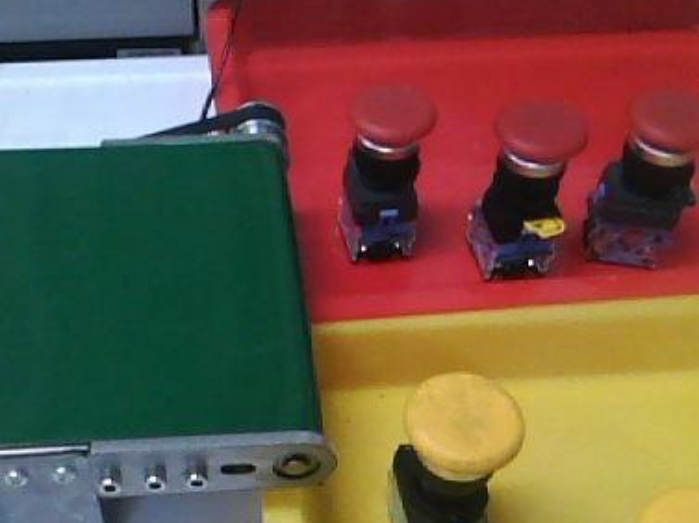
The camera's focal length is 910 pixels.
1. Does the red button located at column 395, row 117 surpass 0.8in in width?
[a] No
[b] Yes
b
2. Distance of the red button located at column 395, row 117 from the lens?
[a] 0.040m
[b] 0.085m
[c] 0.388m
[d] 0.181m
c
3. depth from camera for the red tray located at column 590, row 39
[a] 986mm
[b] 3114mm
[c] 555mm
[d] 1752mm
c
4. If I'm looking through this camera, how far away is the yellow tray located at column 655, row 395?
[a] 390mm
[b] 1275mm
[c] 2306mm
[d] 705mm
a
